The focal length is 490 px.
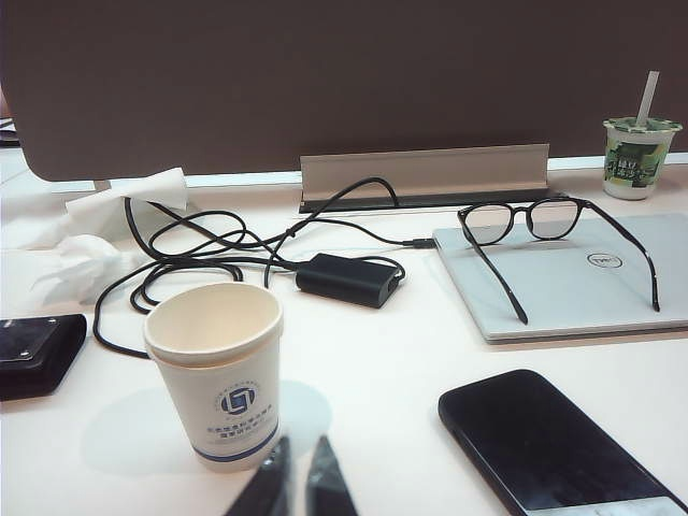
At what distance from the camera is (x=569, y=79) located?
2.345 feet

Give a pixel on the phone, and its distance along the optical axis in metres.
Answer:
(554,445), 0.287 metres

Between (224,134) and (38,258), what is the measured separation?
305 mm

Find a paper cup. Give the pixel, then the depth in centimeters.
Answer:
(220, 371), 24.7 centimeters

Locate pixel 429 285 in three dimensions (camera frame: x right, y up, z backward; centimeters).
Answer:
(7.5, -2.6, -48.1)

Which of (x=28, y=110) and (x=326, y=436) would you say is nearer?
(x=326, y=436)

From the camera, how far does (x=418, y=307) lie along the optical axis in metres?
0.445

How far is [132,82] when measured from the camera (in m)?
0.692

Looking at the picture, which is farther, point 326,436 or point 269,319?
point 326,436

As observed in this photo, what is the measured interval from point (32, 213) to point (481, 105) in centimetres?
67.2

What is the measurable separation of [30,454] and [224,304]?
156mm

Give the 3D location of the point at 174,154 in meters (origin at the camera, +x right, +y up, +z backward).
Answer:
(-0.274, 0.161, -0.751)

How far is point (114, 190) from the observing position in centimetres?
59.0

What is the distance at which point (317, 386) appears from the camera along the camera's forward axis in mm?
355

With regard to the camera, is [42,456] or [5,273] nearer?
[42,456]

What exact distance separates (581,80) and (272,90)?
0.449 m

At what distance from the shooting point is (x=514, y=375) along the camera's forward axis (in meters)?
0.340

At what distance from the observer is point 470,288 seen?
44.7 cm

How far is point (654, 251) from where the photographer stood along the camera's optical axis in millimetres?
496
